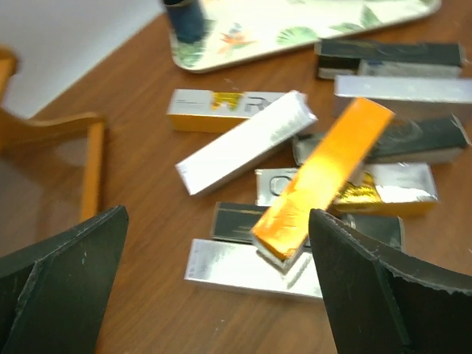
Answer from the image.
From the fingertips, how far forward (along the gripper axis) is the orange carton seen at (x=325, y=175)? In cm, please. Leave out the unit.
10.1

left/right distance from the fingertips to the orange carton
In cm, please. Leave out the unit. Count right as positive.
9.2

